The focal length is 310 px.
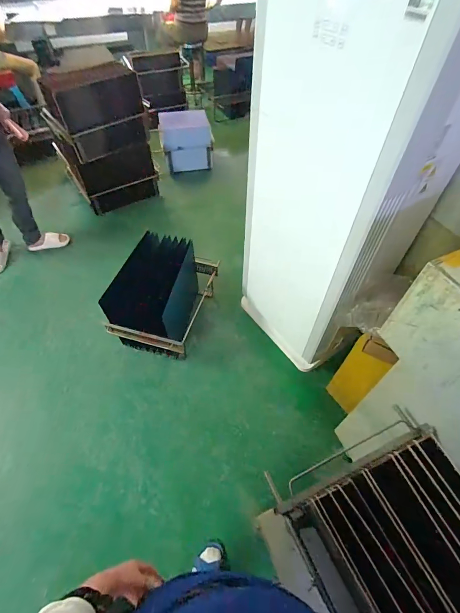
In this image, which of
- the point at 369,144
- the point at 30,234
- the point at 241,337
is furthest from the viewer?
the point at 30,234

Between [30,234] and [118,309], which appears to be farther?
[30,234]

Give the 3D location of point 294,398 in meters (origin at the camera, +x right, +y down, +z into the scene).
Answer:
(0.332, 0.473, 1.620)

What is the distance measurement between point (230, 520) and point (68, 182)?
8.377 ft

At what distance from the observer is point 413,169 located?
2.730ft

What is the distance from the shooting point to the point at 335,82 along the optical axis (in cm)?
80.0

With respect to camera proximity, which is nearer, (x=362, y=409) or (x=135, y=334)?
(x=362, y=409)

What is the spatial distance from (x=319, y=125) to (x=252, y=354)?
3.739 feet

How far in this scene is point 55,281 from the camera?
2442mm

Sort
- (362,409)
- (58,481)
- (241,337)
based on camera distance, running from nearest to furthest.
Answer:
(362,409) < (58,481) < (241,337)

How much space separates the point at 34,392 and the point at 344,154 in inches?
69.39

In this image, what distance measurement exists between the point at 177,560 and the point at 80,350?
1.12m

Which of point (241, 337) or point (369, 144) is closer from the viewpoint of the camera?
point (369, 144)

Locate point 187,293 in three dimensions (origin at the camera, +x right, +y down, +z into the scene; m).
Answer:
(-0.230, -0.073, 1.706)

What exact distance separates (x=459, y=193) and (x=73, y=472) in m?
2.27

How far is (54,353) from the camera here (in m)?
1.76

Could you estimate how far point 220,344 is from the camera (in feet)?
5.86

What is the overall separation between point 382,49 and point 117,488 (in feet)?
5.63

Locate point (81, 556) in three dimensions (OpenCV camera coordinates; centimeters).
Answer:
(-58.6, 98.8, 123.9)

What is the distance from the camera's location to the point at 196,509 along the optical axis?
51.17 inches

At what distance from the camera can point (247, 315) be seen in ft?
6.21

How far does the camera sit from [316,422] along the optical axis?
1.53 metres

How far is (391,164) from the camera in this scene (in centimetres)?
78.4
